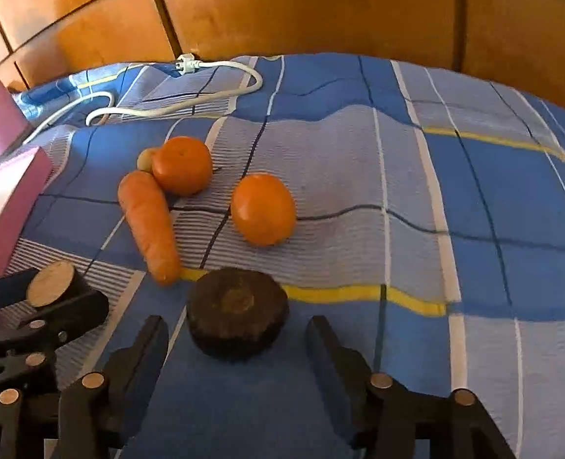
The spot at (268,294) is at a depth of 11.1 cm.
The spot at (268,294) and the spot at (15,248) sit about 22.6 cm from each other.
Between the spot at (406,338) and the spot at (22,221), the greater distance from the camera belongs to the spot at (22,221).
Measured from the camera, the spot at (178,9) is 31.5 cm away.
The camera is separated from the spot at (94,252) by 17.0 cm.
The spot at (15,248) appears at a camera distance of 17.9 cm.
